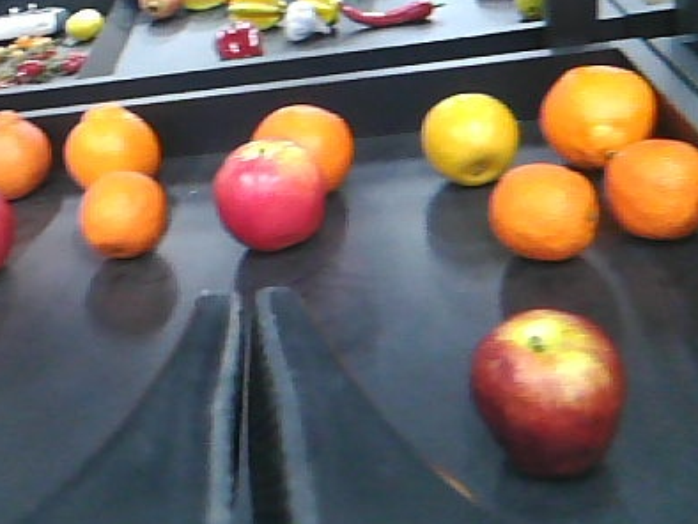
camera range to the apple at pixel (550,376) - 42.9 cm
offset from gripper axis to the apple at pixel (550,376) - Right: 15.1 cm; down: 19.1 cm
